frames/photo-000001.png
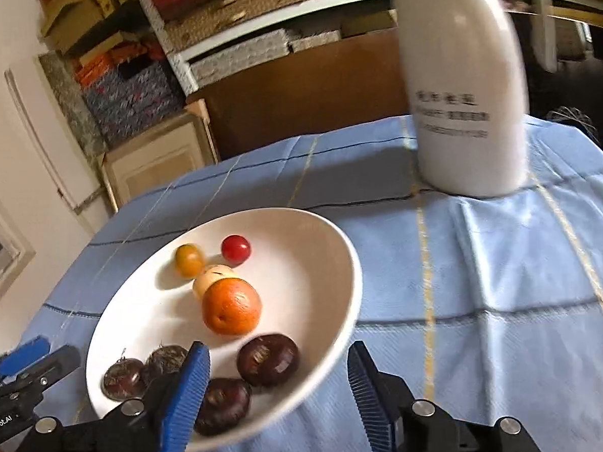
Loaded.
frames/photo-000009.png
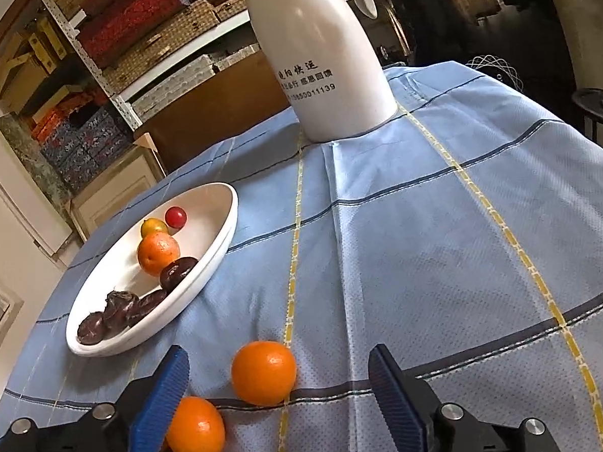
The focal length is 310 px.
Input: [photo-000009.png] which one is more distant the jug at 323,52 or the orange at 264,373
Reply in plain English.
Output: It's the jug.
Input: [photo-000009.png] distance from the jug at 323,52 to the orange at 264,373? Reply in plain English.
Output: roughly 13.5 inches
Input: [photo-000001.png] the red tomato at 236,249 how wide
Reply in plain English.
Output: Approximately 1.2 inches.
